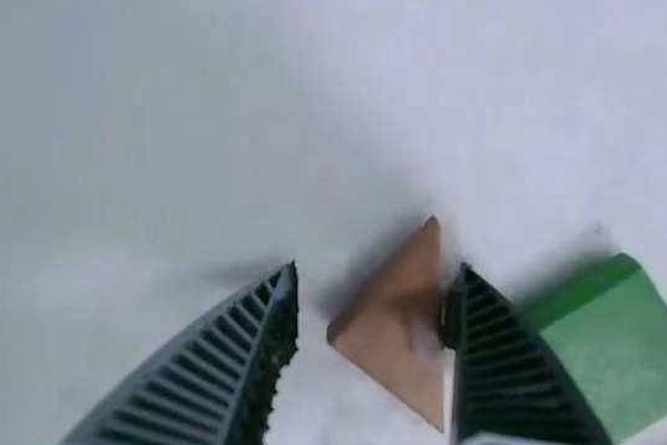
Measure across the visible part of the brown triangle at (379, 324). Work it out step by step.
Physical size ≈ 2.4 cm
Edge pixels: (329, 325), (436, 324)
Size in the image = √((436 − 329)² + (325 − 324)²) = 107 px
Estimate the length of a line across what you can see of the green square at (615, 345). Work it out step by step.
Physical size ≈ 3.7 cm
Edge pixels: (572, 275), (661, 418)
Size in the image = √((661 − 572)² + (418 − 275)²) = 168 px
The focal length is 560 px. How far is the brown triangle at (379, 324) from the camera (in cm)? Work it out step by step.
Distance = focal length × physical size / size in the image = 560 × 2.4 / 107 = 12.6 cm
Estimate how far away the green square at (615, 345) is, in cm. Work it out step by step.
Distance = focal length × physical size / size in the image = 560 × 3.7 / 168 = 12.3 cm
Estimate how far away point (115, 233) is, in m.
0.124
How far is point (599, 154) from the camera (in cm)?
12.1
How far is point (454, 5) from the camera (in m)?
0.114
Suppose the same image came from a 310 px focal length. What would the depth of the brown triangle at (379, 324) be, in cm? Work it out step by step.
Distance = focal length × physical size / size in the image = 310 × 2.4 / 107 = 7.0 cm
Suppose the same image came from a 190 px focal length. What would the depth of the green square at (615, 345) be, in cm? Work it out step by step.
Distance = focal length × physical size / size in the image = 190 × 3.7 / 168 = 4.2 cm
